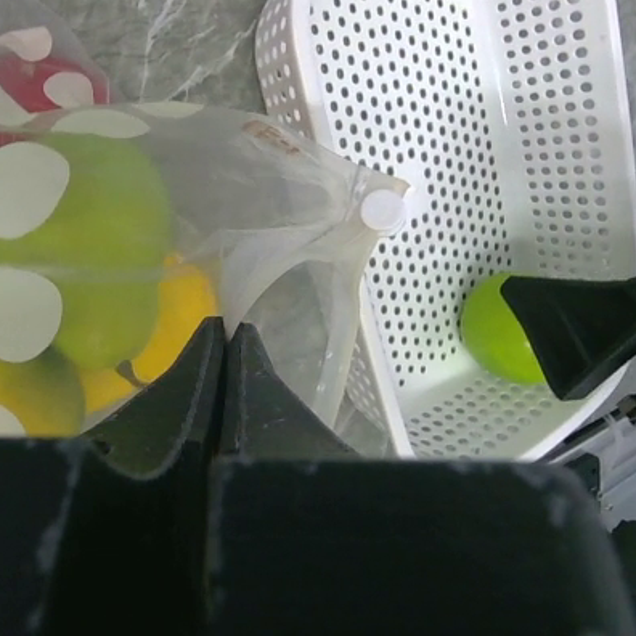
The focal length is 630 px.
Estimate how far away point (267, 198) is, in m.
0.209
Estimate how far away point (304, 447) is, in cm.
7.8
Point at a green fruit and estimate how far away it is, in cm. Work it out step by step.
Position in the image: (493, 336)
Endpoints: (478, 284), (511, 381)
Apparent size = sqrt((511 - 478)^2 + (381 - 284)^2) = 102 px
Actual size ≈ 7.2 cm
Depth = focal length * actual size / apparent size = 630 * 7.2 / 102 = 44.5 cm
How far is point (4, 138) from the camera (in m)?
0.195
